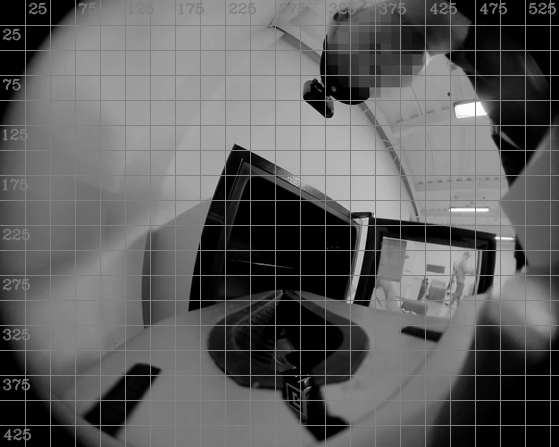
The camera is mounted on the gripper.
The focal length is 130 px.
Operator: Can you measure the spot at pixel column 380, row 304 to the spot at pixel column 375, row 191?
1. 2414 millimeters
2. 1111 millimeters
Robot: 2
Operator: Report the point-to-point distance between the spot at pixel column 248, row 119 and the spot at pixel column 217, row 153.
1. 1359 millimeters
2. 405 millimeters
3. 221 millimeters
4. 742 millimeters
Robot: 3
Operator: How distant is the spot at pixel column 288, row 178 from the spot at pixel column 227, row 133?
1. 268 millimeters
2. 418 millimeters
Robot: 2
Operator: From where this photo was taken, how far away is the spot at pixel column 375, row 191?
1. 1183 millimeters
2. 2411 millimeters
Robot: 1
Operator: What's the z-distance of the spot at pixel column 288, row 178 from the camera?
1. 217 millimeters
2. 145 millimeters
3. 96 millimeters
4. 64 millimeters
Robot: 1
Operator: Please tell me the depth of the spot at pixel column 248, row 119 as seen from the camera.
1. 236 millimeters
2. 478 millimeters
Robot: 2
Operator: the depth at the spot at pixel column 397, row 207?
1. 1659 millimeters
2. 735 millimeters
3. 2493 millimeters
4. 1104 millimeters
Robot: 1
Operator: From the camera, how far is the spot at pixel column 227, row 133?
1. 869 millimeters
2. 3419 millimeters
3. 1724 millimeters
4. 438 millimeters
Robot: 4
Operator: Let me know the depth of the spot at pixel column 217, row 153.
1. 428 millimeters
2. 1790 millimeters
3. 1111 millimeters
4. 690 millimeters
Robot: 1
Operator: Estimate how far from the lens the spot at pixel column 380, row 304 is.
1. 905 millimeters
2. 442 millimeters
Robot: 1
